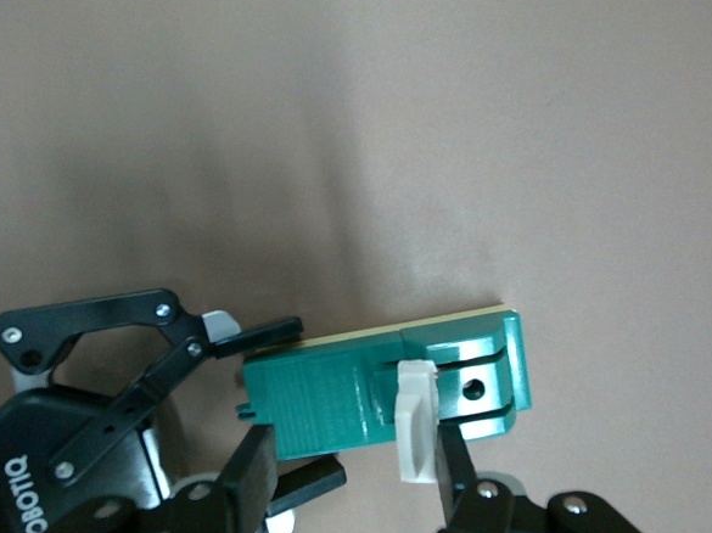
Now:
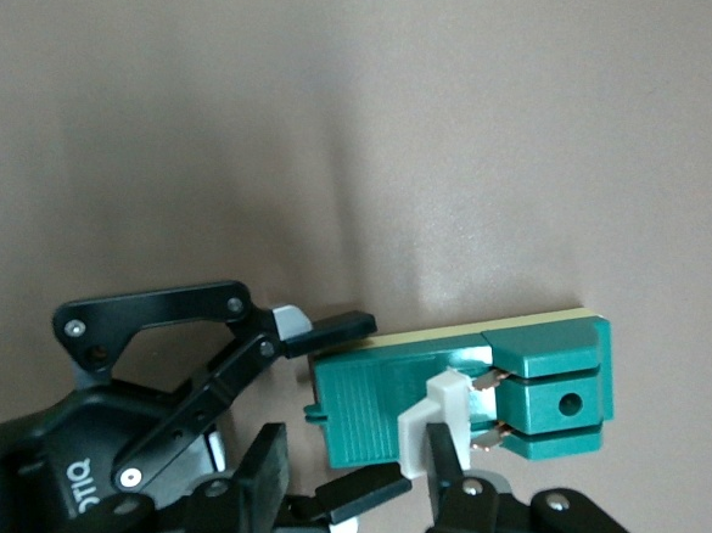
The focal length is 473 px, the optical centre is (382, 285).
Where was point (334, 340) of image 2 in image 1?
[260, 341]
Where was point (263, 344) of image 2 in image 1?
[192, 346]
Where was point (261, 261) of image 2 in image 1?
[198, 272]
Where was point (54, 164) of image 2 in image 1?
[5, 193]
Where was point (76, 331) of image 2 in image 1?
[12, 338]
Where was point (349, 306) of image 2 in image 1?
[282, 311]
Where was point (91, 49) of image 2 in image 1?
[37, 89]
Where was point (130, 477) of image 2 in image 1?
[63, 470]
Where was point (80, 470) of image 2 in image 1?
[18, 466]
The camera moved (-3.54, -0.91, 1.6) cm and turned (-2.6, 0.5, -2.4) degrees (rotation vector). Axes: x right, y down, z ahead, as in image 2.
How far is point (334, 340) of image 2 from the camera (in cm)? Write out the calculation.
Same point in image 1: (260, 341)
Lens distortion: small
With the camera's turn undone = (260, 341) rotated by (2.6, -0.5, 2.4) degrees = (254, 314)
Shift in x = 254 - 334 = -80 px
Pixels from centre = 254 - 382 = -128 px
Depth = (focal length * move right - pixels from centre * move ahead) / shift = (473 * (-3.54) - (-128) * 1.6) / (-80) = (-1674.42 - (-204.8)) / (-80) = -1469.62 / (-80) = 18.4 cm
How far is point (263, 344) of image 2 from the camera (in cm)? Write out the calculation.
Same point in image 1: (192, 346)
Lens distortion: small
With the camera's turn undone = (192, 346) rotated by (2.6, -0.5, 2.4) degrees = (186, 316)
Shift in x = 186 - 263 = -77 px
Pixels from centre = 186 - 382 = -196 px
Depth = (focal length * move right - pixels from centre * move ahead) / shift = (473 * (-3.54) - (-196) * 1.6) / (-77) = (-1674.42 - (-313.6)) / (-77) = -1360.82 / (-77) = 17.7 cm
